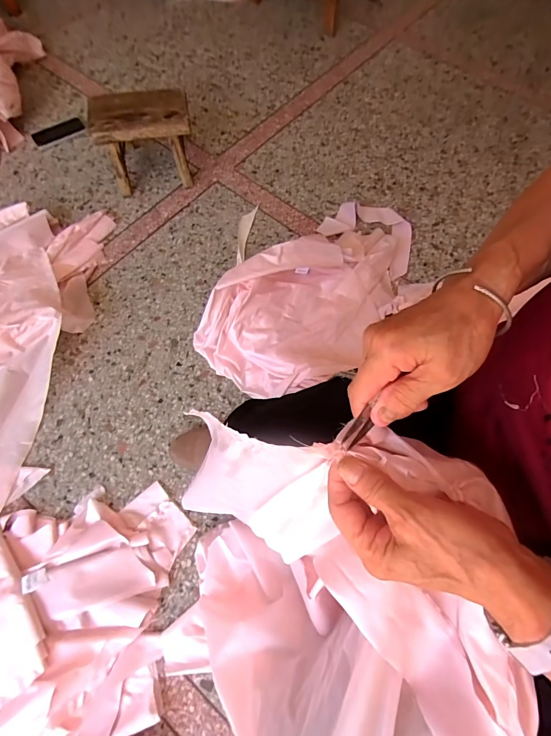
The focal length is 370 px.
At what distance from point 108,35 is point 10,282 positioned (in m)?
1.114

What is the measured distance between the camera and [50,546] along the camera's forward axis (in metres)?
0.711

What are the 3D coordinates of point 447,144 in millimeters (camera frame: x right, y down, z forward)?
(543, -704, 1166)

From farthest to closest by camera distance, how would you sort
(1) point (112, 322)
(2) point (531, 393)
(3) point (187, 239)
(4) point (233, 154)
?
(4) point (233, 154) → (3) point (187, 239) → (1) point (112, 322) → (2) point (531, 393)

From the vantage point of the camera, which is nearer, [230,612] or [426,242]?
[230,612]

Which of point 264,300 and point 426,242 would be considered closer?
point 264,300

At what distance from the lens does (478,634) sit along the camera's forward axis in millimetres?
275

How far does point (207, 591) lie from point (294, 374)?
432mm

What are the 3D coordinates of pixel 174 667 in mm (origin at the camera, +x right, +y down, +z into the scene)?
(-180, 532, 658)

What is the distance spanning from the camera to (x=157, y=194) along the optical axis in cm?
107.4

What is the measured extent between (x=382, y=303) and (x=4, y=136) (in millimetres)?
1201

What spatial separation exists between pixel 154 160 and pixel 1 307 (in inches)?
24.81

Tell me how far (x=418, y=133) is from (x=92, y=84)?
3.586ft

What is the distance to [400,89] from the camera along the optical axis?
1281mm

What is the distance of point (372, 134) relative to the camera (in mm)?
1205

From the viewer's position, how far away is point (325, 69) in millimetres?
1354

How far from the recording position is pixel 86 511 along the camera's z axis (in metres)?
0.742

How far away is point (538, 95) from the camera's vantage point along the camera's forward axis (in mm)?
1281

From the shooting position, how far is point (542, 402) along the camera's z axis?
9.67 inches

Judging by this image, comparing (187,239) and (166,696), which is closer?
(166,696)

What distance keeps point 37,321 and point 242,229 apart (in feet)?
1.846

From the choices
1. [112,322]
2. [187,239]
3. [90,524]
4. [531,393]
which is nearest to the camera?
[531,393]

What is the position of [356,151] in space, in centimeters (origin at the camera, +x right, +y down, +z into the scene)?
(25.5, -67.9, 115.9)
